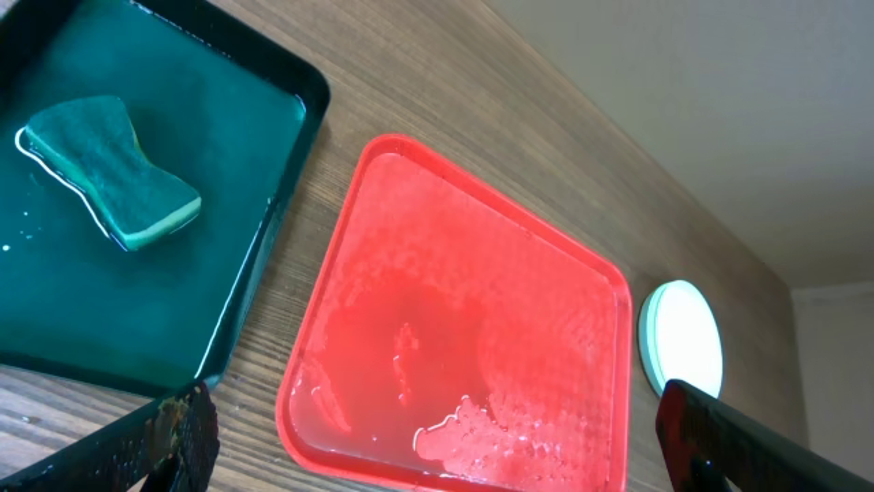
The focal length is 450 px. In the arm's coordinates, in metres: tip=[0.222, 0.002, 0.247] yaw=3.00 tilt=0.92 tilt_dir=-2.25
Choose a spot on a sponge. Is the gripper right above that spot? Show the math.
Sponge: at (79, 134)
Going straight down, the gripper lands at: (223, 388)
Offset right in the image ≈ -0.106 m
Offset up in the image ≈ 0.147 m
Image right, in the arm's axes = (cos(yaw), sin(yaw)) = (cos(3.00), sin(3.00)) = (-0.990, 0.141)
Image up, in the arm's axes = (-sin(yaw), cos(yaw)) = (-0.141, -0.990)
Move = offset right × image right + offset up × image up = -0.106 × (-0.990, 0.141) + 0.147 × (-0.141, -0.990) = (0.084, -0.160) m
Target = tip + move = (0.222, 0.002) + (0.084, -0.160) = (0.306, -0.158) m
Length of the move = √(0.084² + (-0.160)²) = 0.181 m
Lined up (within 0.02 m)? 0.181 ≥ 0.02, so no
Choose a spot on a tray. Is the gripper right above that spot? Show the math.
Tray: at (454, 391)
Going straight down, the gripper lands at: (223, 388)
Offset right in the image ≈ 0.197 m
Offset up in the image ≈ -0.002 m
Image right, in the arm's axes = (cos(yaw), sin(yaw)) = (cos(3.00), sin(3.00)) = (-0.990, 0.141)
Image up, in the arm's axes = (-sin(yaw), cos(yaw)) = (-0.141, -0.990)
Move = offset right × image right + offset up × image up = 0.197 × (-0.990, 0.141) + (-0.002) × (-0.141, -0.990) = (-0.195, 0.030) m
Target = tip + move = (0.222, 0.002) + (-0.195, 0.030) = (0.027, 0.032) m
Length of the move = √((-0.195)² + 0.030²) = 0.197 m
Lined up (within 0.02 m)? 0.197 ≥ 0.02, so no
